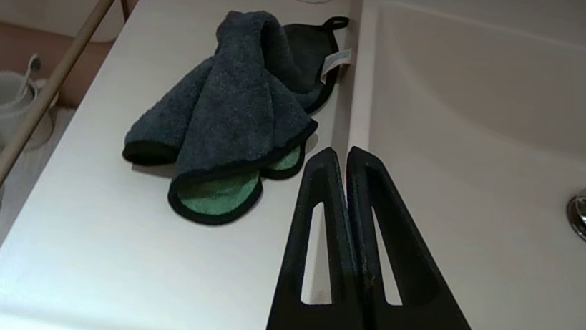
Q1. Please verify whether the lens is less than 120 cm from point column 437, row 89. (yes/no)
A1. yes

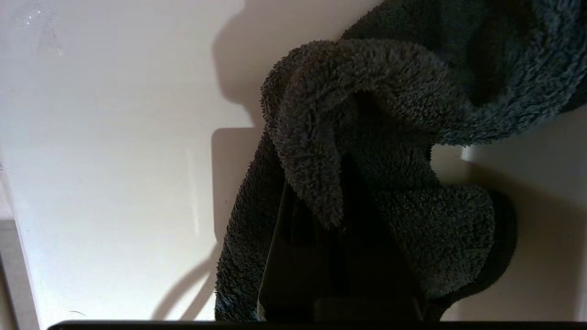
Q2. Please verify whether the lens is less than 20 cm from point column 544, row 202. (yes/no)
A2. yes

